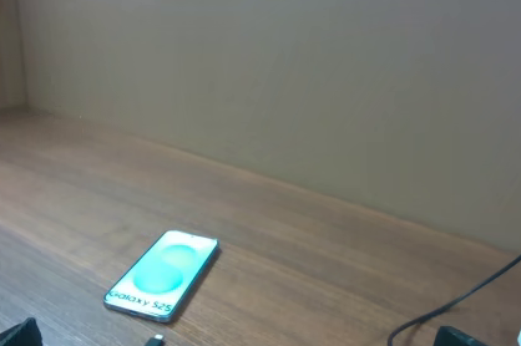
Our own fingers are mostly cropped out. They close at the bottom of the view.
Are the gripper fingertips closer than 10 centimeters to the phone near (147, 295)? (yes/no) Answer: no
